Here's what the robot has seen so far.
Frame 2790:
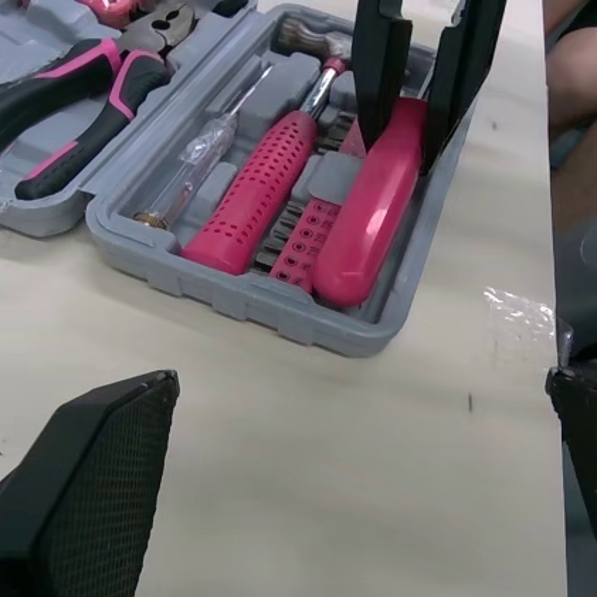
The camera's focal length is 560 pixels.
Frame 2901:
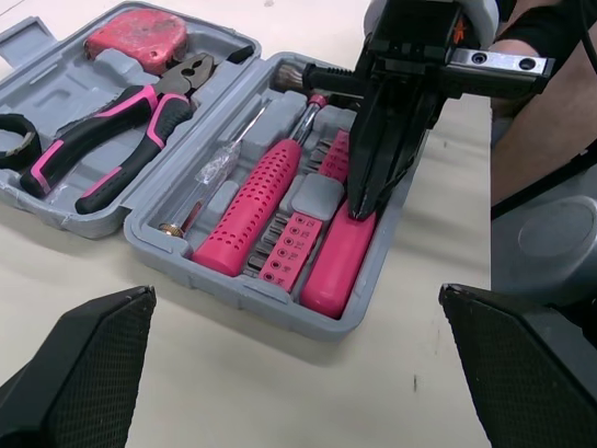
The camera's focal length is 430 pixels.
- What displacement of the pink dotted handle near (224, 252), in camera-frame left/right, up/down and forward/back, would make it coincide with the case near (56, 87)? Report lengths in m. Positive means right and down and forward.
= [-0.111, -0.104, 0.071]
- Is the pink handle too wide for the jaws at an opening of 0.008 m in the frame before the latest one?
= yes
